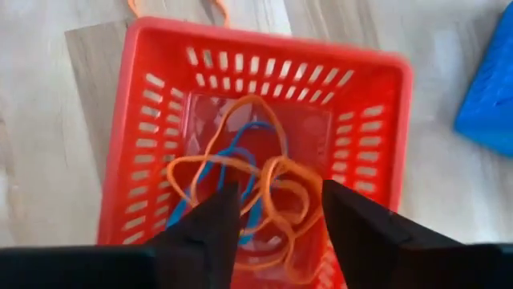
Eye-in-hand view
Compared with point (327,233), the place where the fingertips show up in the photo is higher.
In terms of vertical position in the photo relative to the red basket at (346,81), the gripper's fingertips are further down.
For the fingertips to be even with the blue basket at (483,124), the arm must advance 37 millimeters.
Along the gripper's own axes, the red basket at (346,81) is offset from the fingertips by 28 millimeters right, 41 millimeters up and 25 millimeters forward.
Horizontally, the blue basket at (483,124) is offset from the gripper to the right.
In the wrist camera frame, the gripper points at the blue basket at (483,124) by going up.
